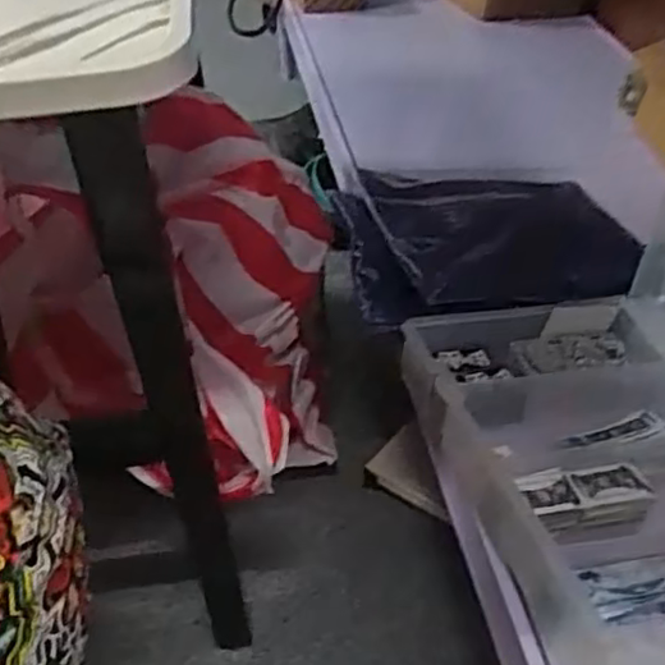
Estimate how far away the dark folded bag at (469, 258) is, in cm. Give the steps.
Edge pixels: (355, 286), (644, 244)
Actual size: about 26.7 cm
Size in the image = sqrt((644 - 355)^2 + (286 - 244)^2) = 292 px
Focal length: about 800 px
Distance from the camera = focal length * actual size / size in the image = 800 * 26.7 / 292 = 73.2 cm
